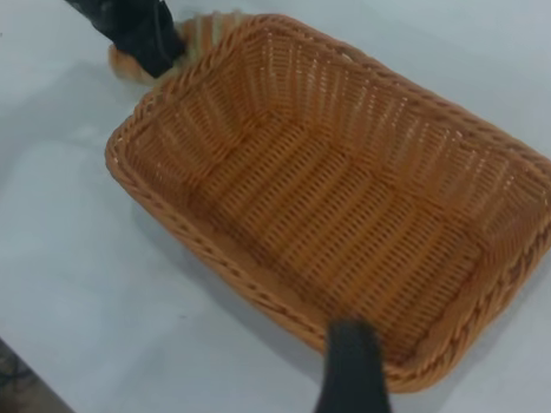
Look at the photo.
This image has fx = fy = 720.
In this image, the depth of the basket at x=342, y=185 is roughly 582 mm.
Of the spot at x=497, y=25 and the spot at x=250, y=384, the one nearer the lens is the spot at x=250, y=384.
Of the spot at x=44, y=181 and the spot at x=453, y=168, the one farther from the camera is the spot at x=44, y=181.
